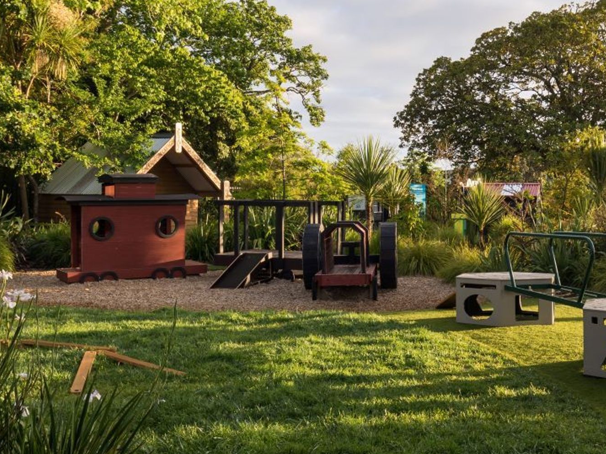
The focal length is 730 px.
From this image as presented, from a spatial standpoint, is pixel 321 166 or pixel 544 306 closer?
pixel 544 306

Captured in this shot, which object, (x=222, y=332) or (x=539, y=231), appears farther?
(x=539, y=231)

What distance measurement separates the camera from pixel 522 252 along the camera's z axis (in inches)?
410

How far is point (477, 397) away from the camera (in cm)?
437

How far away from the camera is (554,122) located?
25.8 meters

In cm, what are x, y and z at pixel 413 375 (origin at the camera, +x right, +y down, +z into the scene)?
(76, 102, 495)

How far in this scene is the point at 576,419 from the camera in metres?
3.85

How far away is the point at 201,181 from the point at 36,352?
1439 cm

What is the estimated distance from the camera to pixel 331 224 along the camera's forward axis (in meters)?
9.71

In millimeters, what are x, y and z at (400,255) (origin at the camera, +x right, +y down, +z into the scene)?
(1631, 470, 11959)

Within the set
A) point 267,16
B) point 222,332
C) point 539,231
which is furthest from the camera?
point 267,16

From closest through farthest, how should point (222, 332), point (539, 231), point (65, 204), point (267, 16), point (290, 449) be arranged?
point (290, 449), point (222, 332), point (539, 231), point (65, 204), point (267, 16)

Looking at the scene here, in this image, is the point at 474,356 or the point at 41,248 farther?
the point at 41,248

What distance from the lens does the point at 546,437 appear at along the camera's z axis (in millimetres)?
3525

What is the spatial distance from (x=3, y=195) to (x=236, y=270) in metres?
9.43

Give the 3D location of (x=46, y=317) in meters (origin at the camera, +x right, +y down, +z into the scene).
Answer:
(-2.39, 0.85, 7.32)

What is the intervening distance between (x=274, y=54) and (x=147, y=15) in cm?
493

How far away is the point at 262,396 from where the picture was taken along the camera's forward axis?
4440 millimetres

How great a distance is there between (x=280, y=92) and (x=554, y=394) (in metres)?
19.9

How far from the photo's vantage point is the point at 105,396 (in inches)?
145

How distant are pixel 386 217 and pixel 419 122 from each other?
53.5 feet

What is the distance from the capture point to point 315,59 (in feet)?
78.6

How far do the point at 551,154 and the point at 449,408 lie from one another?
2041 cm
